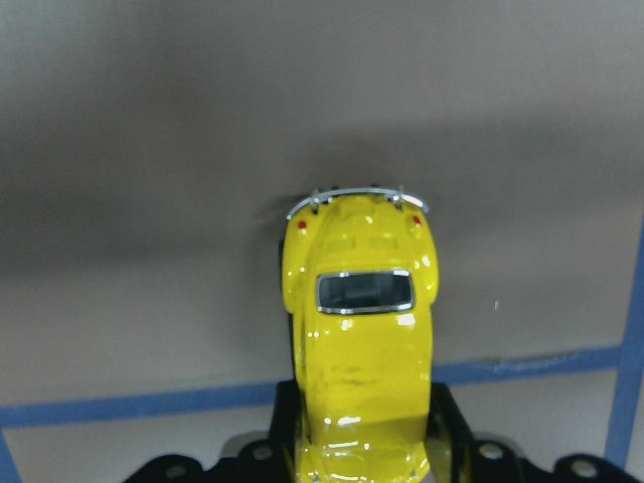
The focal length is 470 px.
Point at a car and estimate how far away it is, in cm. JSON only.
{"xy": [360, 262], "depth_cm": 12.8}
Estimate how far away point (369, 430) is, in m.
0.131
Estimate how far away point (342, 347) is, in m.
0.128
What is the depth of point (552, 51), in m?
0.134
